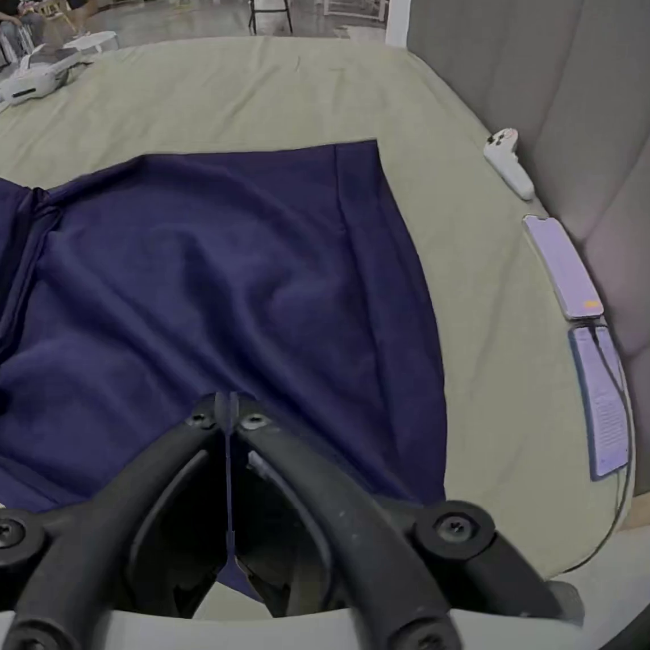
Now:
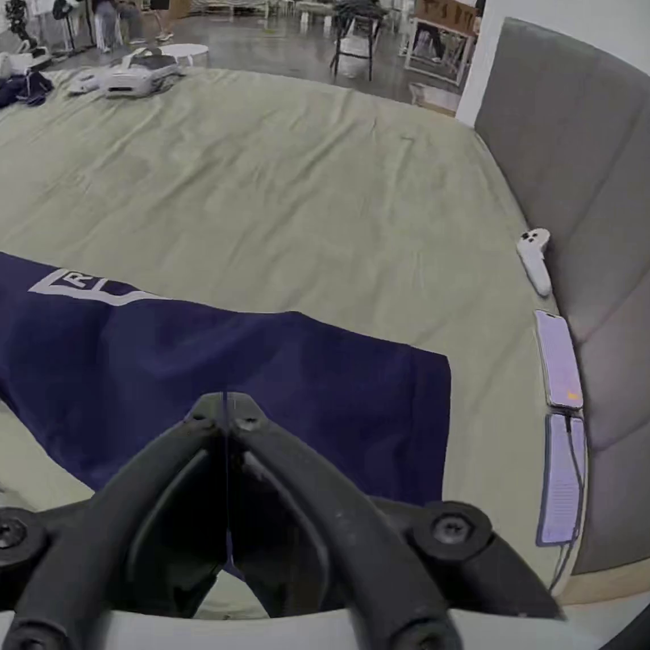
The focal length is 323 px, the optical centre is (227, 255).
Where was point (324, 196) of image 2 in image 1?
[253, 142]
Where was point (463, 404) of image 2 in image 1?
[472, 342]
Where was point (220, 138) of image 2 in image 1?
[130, 112]
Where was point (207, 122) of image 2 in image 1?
[115, 100]
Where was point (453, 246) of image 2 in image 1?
[413, 165]
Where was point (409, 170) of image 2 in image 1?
[345, 97]
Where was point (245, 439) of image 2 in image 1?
on the gripper
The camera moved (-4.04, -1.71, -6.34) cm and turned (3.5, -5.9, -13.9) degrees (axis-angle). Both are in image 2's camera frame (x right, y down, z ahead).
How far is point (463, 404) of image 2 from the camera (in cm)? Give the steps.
In image 1: (472, 342)
Lens distortion: too large to triangulate
Estimated depth: about 25.3 cm
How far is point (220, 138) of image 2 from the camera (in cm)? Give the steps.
In image 1: (130, 112)
Lens distortion: too large to triangulate
Estimated depth: about 60.3 cm
